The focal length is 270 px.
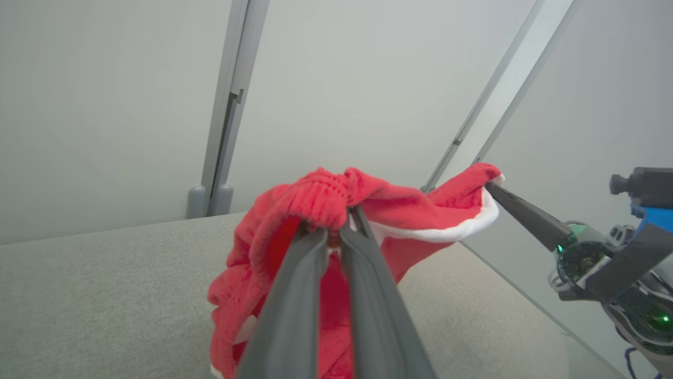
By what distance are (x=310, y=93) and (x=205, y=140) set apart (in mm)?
279

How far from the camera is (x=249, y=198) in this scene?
30.45 inches

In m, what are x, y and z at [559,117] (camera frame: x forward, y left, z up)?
(1.012, -0.894, 0.288)

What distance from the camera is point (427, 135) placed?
1100 millimetres

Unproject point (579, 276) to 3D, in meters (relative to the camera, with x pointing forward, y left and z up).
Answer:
(0.213, -0.203, -0.073)

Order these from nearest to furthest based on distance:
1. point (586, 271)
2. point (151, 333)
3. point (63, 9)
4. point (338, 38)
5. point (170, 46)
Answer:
point (586, 271) < point (151, 333) < point (63, 9) < point (170, 46) < point (338, 38)

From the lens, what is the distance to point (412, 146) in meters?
1.084

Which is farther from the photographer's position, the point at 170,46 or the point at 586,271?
the point at 170,46

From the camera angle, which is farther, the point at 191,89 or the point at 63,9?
the point at 191,89

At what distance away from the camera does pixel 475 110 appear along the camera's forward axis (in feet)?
3.896

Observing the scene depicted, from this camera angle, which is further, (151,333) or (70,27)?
(70,27)

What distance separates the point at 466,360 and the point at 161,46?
699mm

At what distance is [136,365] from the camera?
223mm

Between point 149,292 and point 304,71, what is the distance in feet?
1.771

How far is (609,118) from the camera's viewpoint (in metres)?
0.882

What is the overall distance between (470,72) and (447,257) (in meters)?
0.807

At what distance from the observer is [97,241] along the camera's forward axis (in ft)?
1.045

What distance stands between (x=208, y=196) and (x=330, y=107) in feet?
1.338

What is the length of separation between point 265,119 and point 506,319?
0.657m

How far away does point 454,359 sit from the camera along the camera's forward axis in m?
0.354

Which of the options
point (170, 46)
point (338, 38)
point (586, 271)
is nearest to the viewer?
point (586, 271)

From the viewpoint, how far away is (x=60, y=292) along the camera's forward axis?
0.817ft

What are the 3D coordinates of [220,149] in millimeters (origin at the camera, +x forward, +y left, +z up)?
(635, 281, 96)
